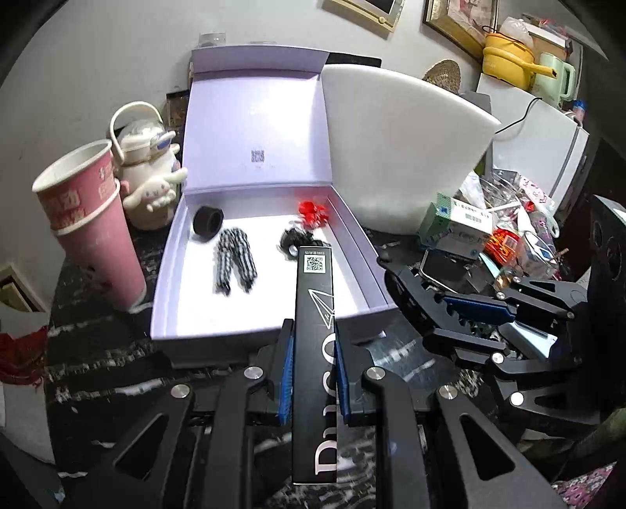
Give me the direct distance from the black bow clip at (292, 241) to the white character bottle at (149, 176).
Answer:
21.2 cm
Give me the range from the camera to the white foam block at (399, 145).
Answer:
29.4 cm
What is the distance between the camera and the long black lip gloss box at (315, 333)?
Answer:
10.4 cm
